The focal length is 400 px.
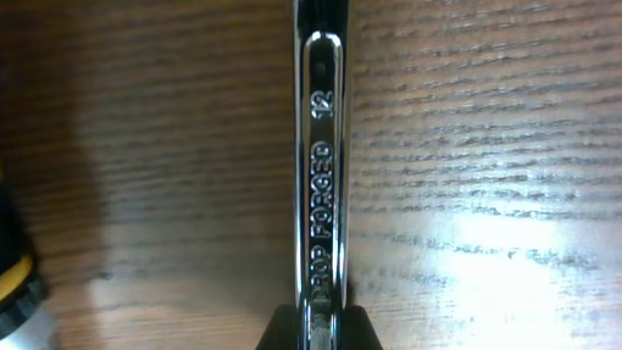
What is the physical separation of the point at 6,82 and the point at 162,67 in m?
0.031

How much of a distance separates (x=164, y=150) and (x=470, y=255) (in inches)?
2.80

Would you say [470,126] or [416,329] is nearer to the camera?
[470,126]

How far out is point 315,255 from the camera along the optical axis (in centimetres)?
8.6

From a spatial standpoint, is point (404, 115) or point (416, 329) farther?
point (416, 329)

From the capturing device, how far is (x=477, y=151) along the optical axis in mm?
79

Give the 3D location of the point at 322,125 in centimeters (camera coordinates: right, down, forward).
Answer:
(0.2, -1.0, 7.6)

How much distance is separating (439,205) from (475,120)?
20 mm

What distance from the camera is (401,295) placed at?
0.096 metres

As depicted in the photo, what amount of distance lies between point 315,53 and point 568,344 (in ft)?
0.323

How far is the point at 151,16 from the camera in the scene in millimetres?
71

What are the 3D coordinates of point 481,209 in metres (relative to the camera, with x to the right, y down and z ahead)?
(0.037, 0.007, 0.084)

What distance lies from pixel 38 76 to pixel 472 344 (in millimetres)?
116

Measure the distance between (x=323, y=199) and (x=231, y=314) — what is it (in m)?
0.043

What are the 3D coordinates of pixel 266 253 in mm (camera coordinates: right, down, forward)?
(-10, 18, 92)

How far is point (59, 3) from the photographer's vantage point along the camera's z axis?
7.0 cm

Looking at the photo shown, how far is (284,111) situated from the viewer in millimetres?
77

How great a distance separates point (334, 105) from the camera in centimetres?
7.4

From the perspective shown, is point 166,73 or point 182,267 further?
point 182,267

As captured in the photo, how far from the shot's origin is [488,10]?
6.8 cm

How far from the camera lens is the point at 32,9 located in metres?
0.071
